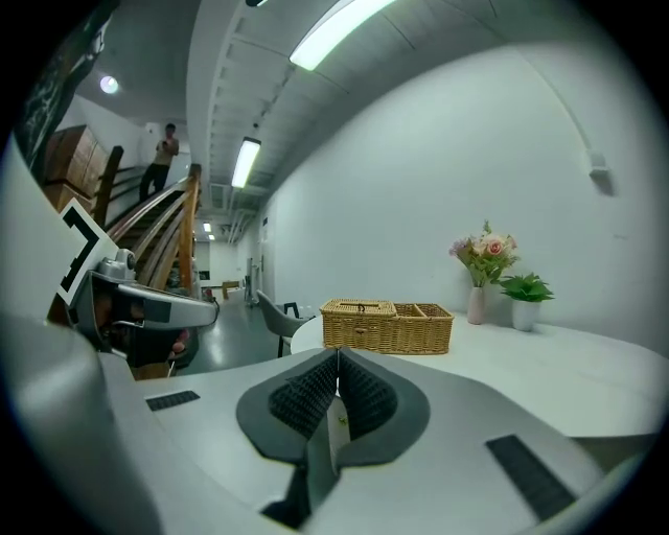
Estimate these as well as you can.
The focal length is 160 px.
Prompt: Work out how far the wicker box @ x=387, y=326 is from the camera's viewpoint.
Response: 0.34 m

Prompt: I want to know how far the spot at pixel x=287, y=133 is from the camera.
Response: 1.76 m

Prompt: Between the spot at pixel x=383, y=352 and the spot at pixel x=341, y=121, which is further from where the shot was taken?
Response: the spot at pixel x=341, y=121

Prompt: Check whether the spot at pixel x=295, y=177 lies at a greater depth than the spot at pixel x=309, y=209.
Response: yes

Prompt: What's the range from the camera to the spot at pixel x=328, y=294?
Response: 1.33 m

